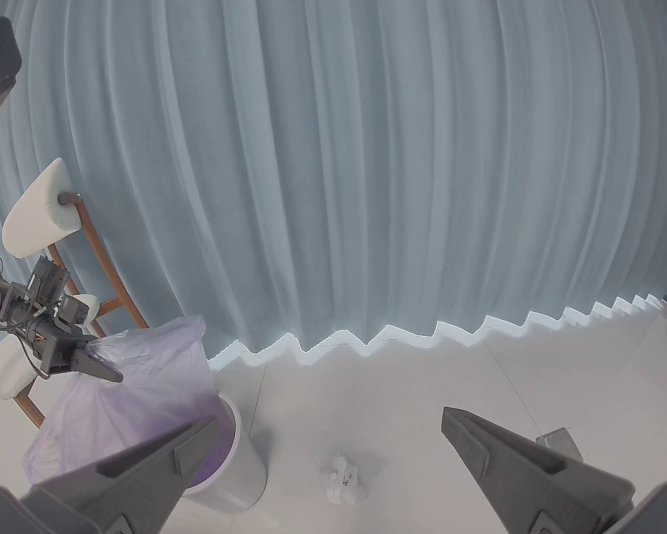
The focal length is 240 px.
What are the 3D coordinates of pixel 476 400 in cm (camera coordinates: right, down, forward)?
(42.0, 37.3, 57.2)

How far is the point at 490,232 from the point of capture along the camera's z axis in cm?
63.8

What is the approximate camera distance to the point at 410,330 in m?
0.822

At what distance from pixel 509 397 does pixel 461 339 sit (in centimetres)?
27.8

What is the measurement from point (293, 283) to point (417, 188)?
0.419 m

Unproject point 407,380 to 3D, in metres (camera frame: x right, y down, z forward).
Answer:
(0.231, 0.344, 0.675)

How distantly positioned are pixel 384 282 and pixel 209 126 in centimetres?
65.1

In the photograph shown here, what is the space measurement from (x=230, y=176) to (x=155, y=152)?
23.2 centimetres

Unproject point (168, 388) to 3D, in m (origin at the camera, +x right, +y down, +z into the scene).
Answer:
(-0.238, 0.166, 0.276)

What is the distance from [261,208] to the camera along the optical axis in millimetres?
654

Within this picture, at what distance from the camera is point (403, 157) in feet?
1.948

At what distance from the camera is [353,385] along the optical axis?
2.238 ft

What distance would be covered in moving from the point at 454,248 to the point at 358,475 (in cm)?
65.6

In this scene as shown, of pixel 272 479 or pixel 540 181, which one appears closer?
pixel 272 479

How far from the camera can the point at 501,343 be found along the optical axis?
29.89 inches

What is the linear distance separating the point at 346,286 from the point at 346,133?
44.5cm

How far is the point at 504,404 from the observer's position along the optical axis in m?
0.537

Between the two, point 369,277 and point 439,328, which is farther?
point 439,328

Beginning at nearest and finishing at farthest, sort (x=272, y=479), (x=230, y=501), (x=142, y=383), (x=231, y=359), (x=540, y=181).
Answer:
(x=142, y=383)
(x=230, y=501)
(x=272, y=479)
(x=540, y=181)
(x=231, y=359)

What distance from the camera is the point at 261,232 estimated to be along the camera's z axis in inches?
27.59

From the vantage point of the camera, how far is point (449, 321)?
0.803 meters

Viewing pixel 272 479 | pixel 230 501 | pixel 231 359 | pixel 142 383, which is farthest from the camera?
pixel 231 359

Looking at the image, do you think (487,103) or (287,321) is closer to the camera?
(487,103)
